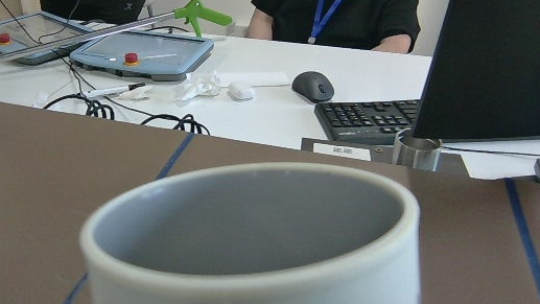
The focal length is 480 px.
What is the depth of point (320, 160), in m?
0.618
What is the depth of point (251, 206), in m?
0.159
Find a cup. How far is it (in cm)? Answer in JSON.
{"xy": [280, 258], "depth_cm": 15.8}
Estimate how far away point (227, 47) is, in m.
1.265
